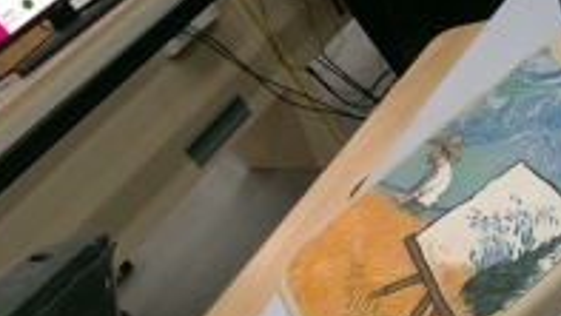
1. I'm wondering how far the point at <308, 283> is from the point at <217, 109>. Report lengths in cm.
144.5 cm
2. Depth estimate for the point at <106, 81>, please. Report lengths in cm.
111.9 cm
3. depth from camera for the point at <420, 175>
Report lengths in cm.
18.7 cm
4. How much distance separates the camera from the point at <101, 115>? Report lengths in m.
1.436 m
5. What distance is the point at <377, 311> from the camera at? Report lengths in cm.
16.1 cm
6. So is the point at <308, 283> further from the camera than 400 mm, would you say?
no
